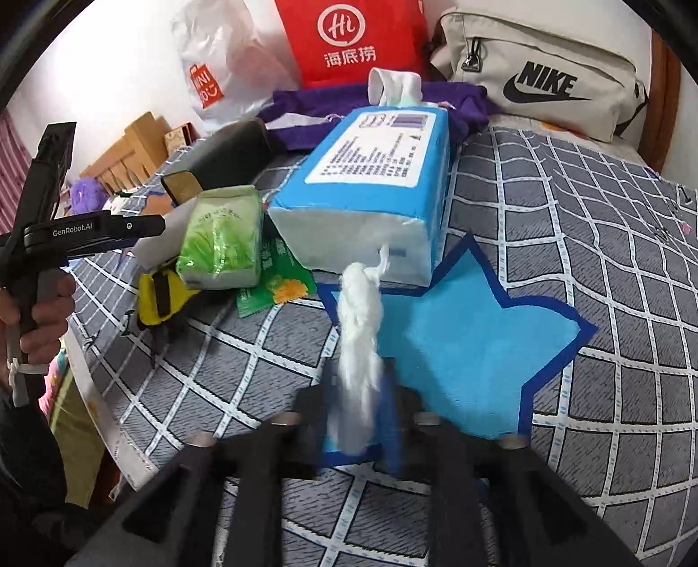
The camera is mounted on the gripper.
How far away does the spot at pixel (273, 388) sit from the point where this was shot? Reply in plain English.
139 millimetres.

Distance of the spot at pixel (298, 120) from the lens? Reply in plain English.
Roughly 356 millimetres from the viewpoint.

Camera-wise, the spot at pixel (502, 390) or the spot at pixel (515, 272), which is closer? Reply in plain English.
The spot at pixel (502, 390) is closer.

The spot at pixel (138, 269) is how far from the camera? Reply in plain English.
Around 244 millimetres.

